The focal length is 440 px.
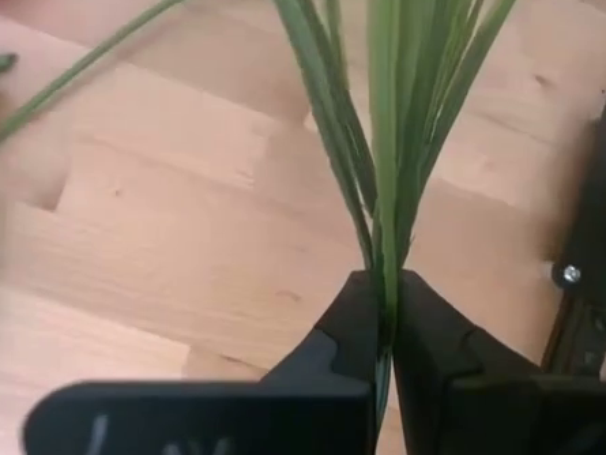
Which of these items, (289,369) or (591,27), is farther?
(591,27)

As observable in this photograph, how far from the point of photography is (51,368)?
258 millimetres

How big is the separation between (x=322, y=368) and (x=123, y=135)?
23.3 cm

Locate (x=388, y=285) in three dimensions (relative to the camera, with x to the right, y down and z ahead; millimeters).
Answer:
(19, 12, 95)

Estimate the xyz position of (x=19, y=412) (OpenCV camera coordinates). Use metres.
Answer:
(-0.159, 0.104, 0.258)

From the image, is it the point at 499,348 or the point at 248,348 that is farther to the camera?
the point at 248,348

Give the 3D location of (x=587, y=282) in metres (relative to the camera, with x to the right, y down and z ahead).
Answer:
(0.169, 0.033, 0.250)

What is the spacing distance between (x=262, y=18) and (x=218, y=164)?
9.0 centimetres

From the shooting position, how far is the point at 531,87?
0.865ft

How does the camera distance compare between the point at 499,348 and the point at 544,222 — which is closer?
the point at 499,348

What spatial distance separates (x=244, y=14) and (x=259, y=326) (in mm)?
183

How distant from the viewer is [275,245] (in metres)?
0.261

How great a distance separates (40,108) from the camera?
0.256m

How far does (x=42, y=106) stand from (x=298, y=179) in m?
0.149

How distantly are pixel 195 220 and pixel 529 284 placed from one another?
8.11 inches

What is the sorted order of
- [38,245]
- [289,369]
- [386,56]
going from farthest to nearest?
1. [38,245]
2. [386,56]
3. [289,369]

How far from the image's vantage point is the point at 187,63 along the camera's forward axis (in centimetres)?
25.8

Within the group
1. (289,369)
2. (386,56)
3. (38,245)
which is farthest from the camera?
(38,245)

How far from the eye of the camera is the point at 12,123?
25.5 centimetres

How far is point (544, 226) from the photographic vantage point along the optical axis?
0.264 metres

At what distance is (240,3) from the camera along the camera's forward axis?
258 millimetres

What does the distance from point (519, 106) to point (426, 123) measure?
0.673 feet

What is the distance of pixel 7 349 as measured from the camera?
257 millimetres
